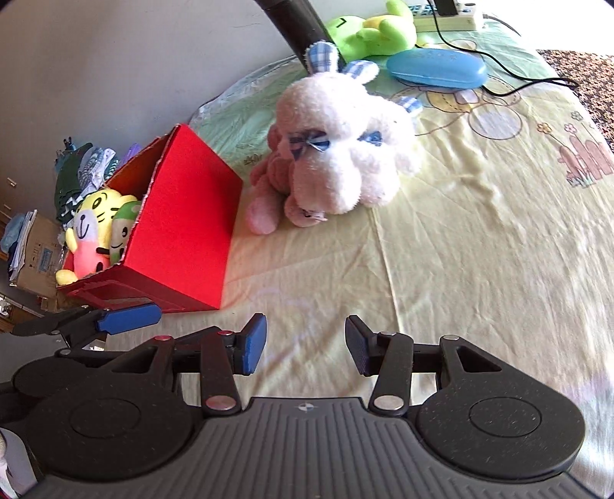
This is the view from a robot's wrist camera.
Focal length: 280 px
Operator: What's the straight distance from pixel x=255, y=453 over to the yellow-green cloth located at x=479, y=250?
a. 11.0 centimeters b. 22.8 centimeters c. 47.3 centimeters d. 98.2 centimeters
Robot: b. 22.8 centimeters
Operator: What's the straight distance from the pink plush located at x=265, y=184 over to the blue case located at x=438, y=69?
a. 26.9 centimeters b. 58.2 centimeters
Robot: a. 26.9 centimeters
Operator: What's the straight distance from the pink-white plush located at x=329, y=172 over to the green plush located at x=368, y=34?
a. 29.7 centimeters b. 55.2 centimeters c. 102.6 centimeters d. 16.0 centimeters
Robot: a. 29.7 centimeters
Operator: What's the straight distance from pixel x=70, y=167 over to the bunny located at x=345, y=153?
a. 159.7 centimeters b. 91.8 centimeters
Robot: b. 91.8 centimeters
Operator: What's the straight distance from pixel x=533, y=269 over to pixel x=338, y=237?
a. 18.5 centimeters b. 12.5 centimeters
Robot: a. 18.5 centimeters
Operator: What's the straight distance from pixel x=202, y=206 over to pixel x=413, y=197?
a. 70.1 centimeters b. 40.5 centimeters c. 23.4 centimeters
Robot: c. 23.4 centimeters
Operator: How far away does the pink plush located at x=265, y=184 sit from the point where this was shot?
a. 15.2 centimeters b. 32.4 centimeters c. 69.0 centimeters
Robot: b. 32.4 centimeters
